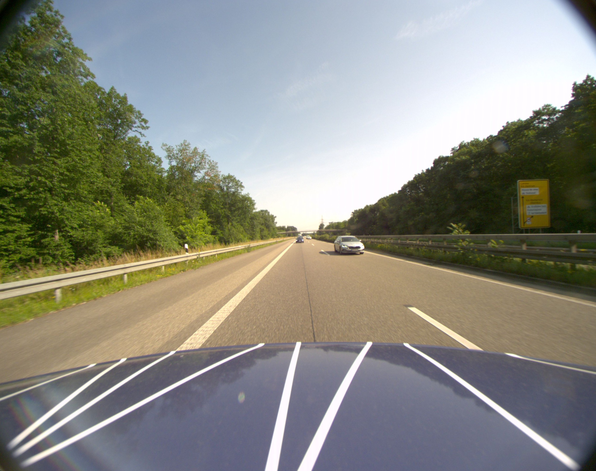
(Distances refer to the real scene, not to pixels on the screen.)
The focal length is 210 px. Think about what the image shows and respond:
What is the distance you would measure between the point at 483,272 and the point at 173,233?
37650 millimetres

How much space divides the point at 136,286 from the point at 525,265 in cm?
1327

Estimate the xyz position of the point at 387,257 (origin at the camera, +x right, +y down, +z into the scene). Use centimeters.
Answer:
(610, 134, 1453)

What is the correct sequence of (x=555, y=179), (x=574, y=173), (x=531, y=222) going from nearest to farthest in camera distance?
1. (x=531, y=222)
2. (x=574, y=173)
3. (x=555, y=179)

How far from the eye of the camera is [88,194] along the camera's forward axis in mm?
27715

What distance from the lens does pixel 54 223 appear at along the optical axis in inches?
855

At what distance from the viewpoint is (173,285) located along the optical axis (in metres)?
7.60

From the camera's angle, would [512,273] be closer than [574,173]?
Yes

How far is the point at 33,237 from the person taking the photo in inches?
873

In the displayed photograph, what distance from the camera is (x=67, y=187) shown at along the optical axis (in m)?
21.3

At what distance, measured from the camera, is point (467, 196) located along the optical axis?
160 feet

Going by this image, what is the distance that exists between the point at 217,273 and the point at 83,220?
92.2ft

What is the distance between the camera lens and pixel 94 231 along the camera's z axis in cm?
2964

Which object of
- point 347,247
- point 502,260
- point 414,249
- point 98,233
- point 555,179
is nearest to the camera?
point 502,260

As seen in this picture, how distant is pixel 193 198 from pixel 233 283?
47.0 metres

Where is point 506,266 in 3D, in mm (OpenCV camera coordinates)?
(7425, 1017, 7502)

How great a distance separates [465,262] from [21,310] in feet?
45.1

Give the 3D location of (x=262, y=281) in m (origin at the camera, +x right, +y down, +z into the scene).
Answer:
(-1.37, 1.65, 7.84)

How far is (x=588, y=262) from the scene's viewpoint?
543 cm

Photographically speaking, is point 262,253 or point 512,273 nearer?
point 512,273

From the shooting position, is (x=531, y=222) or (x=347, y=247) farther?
(x=531, y=222)

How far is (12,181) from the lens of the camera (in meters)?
18.0

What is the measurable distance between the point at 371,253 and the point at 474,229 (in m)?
46.2
